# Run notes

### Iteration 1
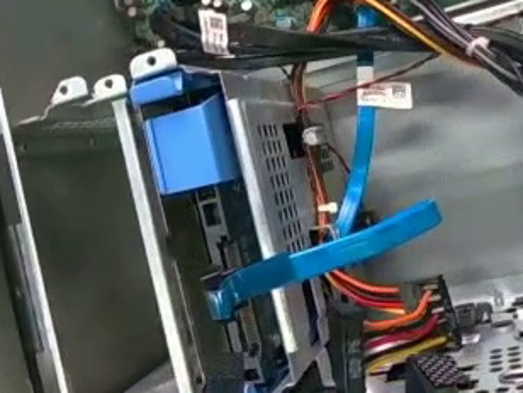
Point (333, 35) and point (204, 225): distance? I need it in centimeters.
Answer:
11.1 centimetres.
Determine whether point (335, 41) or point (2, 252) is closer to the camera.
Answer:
Point (2, 252).
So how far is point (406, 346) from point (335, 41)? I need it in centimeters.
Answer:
14.0 centimetres.

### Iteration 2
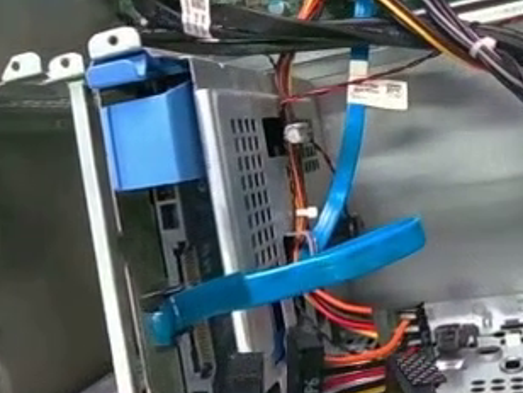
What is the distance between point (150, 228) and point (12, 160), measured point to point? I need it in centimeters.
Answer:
8.8 centimetres.
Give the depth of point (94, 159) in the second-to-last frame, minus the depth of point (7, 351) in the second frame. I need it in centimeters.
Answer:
9.5 centimetres.
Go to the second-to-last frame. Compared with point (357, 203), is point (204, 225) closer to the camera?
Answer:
Yes.
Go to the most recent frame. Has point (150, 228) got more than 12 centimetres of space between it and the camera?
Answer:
Yes.
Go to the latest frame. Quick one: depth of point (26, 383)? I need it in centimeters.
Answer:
23.9 centimetres.
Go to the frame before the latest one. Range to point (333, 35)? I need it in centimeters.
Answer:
29.0 centimetres.
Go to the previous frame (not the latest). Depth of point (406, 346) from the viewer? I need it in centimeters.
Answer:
20.4 centimetres.
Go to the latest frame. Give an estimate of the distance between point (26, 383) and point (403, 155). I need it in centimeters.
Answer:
19.6 centimetres.
